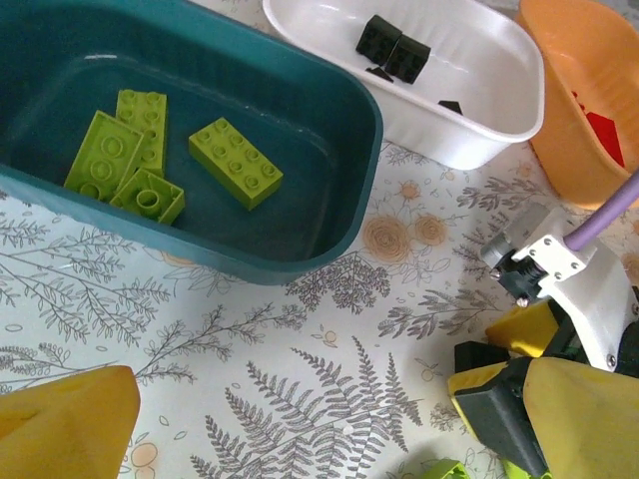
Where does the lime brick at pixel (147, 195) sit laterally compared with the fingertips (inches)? Probably 4.4 inches to the left.
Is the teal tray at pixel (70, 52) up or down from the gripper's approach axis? Go up.
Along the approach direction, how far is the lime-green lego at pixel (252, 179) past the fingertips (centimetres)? 19.0 centimetres in the pointing direction.
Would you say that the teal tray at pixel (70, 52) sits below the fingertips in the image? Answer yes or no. No.
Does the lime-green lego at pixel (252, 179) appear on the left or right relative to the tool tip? I'd say left.
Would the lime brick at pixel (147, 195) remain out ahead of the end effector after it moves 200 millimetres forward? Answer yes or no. No.
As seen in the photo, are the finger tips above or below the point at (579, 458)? The finger tips appear above the point at (579, 458) in the photo.
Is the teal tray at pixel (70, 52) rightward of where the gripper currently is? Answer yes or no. No.
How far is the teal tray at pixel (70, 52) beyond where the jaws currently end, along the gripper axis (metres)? It's 0.239 metres.
